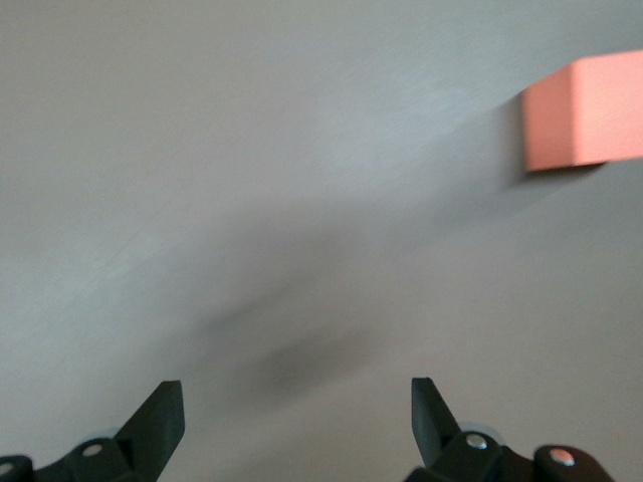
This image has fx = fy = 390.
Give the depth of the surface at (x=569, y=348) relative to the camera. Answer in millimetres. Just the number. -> 306
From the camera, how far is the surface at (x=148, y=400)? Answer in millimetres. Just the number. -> 130
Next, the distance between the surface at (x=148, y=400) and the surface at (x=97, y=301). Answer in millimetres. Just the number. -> 227
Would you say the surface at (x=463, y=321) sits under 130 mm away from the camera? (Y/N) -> N
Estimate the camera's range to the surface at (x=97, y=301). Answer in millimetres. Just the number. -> 318
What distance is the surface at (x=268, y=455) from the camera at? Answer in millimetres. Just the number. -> 330
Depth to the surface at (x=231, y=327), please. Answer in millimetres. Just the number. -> 315
